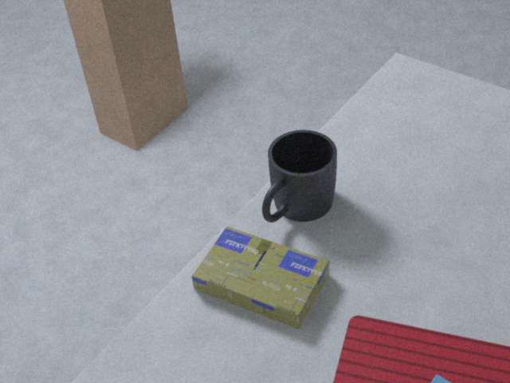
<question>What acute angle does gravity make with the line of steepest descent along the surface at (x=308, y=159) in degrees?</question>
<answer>3</answer>
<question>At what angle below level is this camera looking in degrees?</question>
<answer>45</answer>
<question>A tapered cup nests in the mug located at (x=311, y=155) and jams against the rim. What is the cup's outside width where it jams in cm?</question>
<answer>7.4</answer>
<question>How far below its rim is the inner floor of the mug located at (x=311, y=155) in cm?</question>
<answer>8.0</answer>
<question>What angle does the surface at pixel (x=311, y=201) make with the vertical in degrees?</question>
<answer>3</answer>
